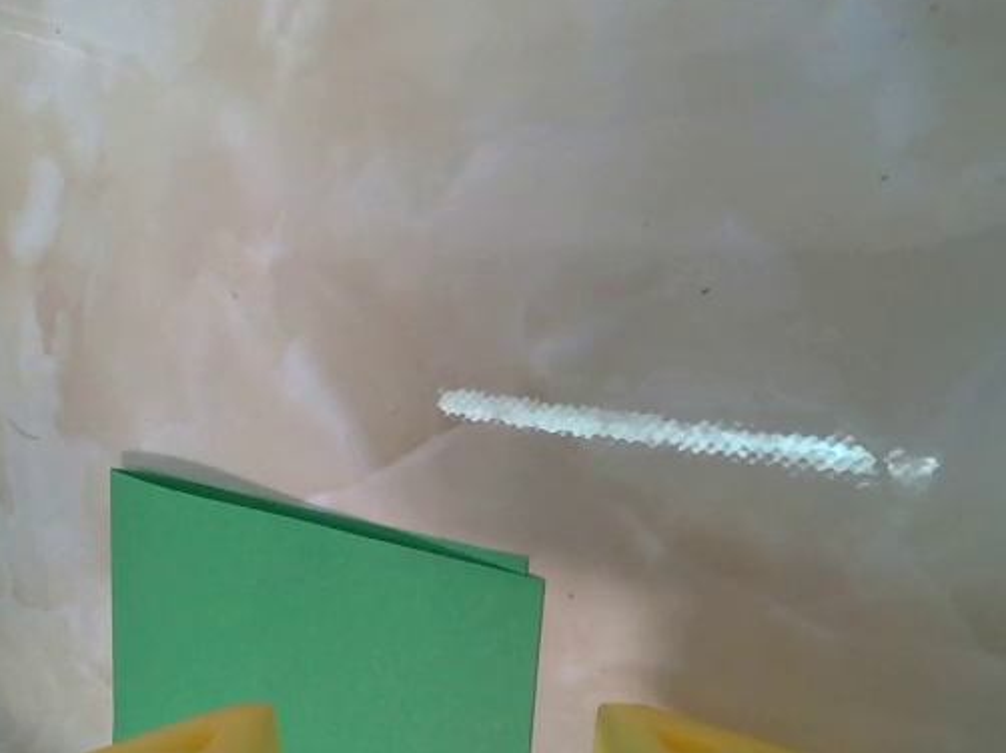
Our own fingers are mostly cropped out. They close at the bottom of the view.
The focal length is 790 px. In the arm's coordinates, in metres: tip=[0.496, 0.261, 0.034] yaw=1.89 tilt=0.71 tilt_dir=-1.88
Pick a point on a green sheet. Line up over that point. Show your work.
Green sheet: at (389, 643)
Spot straight below the gripper: (526, 685)
Error right in the picture ≈ -0.025 m
Error up in the picture ≈ 0.002 m
Picture right, in the arm's axes = (cos(yaw), sin(yaw)) = (cos(1.89), sin(1.89)) = (-0.314, 0.949)
Picture up, in the arm's axes = (-sin(yaw), cos(yaw)) = (-0.949, -0.314)
Move = error right · picture right + error up · picture up = -0.025 · (-0.314, 0.949) + 0.002 · (-0.949, -0.314) = (0.006, -0.024) m
New position = tip + move = (0.496, 0.261) + (0.006, -0.024) = (0.502, 0.237) m
Distance to move = √(0.006² + (-0.024)²) = 0.025 m
Lined up already (within 0.02 m)? 0.025 ≥ 0.02, so no
